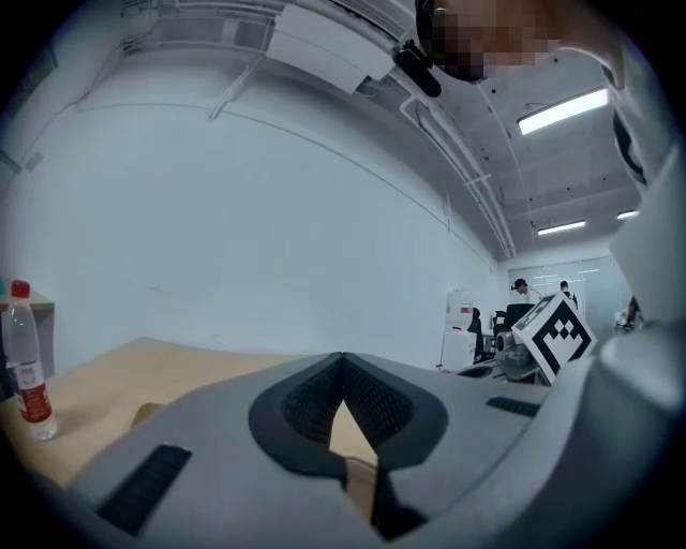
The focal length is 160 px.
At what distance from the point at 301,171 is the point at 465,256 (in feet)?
8.625

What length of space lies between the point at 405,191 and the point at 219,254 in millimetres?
1707

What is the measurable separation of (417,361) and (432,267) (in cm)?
97.4

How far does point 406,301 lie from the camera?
1317 millimetres

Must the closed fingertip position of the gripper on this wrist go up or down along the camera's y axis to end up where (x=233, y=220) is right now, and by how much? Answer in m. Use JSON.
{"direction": "up", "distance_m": 0.329}

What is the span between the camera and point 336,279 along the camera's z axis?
3.242ft

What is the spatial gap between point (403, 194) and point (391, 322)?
1.245 meters

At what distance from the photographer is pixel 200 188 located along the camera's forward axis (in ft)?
2.066

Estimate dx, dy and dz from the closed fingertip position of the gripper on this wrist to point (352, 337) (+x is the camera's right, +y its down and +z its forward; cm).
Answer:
(5.6, 35.4, 88.8)

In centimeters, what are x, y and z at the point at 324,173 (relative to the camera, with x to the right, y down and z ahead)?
(-12.6, -71.3, 103.2)

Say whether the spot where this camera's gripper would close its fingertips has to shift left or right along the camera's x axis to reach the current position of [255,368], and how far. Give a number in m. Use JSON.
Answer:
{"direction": "left", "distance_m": 0.347}

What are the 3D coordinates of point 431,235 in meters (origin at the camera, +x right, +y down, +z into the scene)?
(1.014, -0.439, 1.678)

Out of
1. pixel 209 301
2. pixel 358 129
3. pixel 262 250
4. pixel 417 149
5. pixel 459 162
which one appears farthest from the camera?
pixel 417 149

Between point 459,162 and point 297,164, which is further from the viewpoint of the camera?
point 459,162

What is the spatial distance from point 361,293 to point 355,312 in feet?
0.449

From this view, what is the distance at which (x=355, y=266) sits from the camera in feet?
3.524

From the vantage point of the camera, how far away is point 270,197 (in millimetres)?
828

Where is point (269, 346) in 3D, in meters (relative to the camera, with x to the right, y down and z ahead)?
(-0.366, 0.369, 0.739)

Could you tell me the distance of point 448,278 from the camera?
5.913ft

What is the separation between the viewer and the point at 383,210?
1.290 meters

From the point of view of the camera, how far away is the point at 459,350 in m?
1.427

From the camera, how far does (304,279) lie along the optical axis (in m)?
0.886

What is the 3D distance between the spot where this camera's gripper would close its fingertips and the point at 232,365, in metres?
0.664

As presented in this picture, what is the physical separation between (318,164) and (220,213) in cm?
73.5

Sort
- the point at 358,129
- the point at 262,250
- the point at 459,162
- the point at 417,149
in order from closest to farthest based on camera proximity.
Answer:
the point at 262,250, the point at 358,129, the point at 459,162, the point at 417,149

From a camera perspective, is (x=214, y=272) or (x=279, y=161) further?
(x=279, y=161)

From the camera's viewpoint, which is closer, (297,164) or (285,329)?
(285,329)
